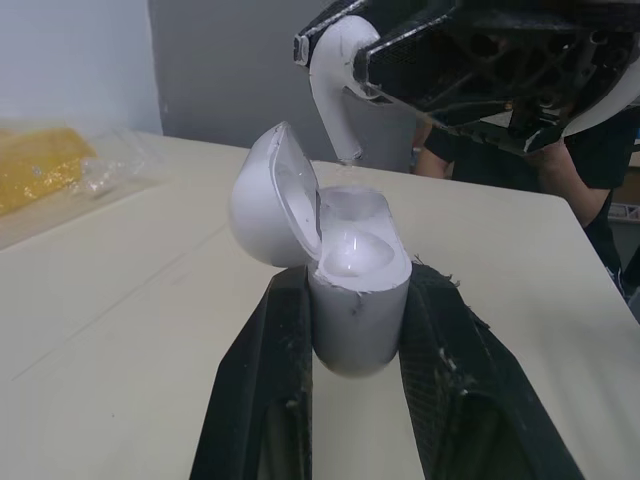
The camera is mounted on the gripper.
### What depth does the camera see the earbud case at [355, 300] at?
Roughly 7.1 centimeters

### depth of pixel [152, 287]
Roughly 32.6 centimeters

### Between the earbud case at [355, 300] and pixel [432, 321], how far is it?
Roughly 1.4 centimeters

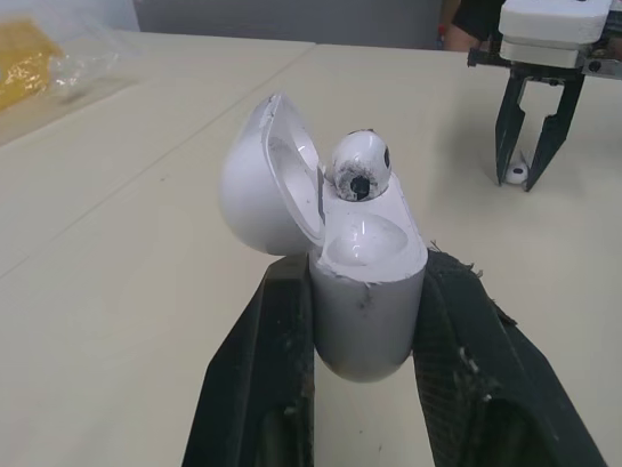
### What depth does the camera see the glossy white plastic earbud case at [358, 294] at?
Roughly 7.2 centimeters

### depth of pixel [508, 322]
Roughly 6.8 centimeters

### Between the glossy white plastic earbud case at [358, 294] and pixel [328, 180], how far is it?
Roughly 2.8 centimeters

